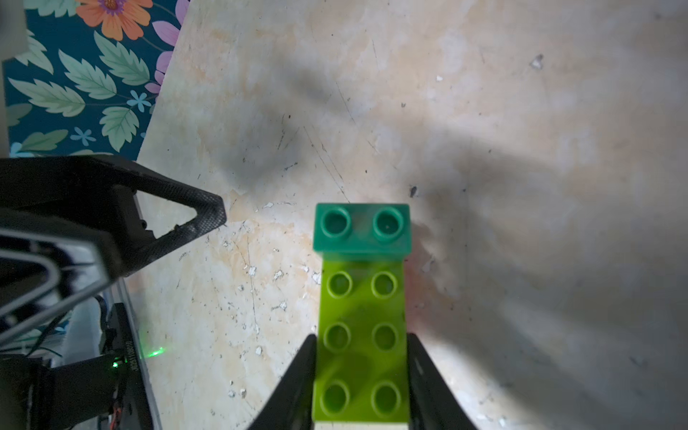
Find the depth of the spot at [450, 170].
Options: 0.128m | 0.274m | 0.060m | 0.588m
0.128m
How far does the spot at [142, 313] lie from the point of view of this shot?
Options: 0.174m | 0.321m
0.321m
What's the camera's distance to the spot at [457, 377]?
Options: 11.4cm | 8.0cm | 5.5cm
11.4cm
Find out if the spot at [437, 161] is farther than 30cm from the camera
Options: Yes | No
No
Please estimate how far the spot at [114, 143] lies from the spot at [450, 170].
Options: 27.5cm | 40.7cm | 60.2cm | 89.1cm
60.2cm
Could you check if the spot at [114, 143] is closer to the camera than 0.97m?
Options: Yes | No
Yes
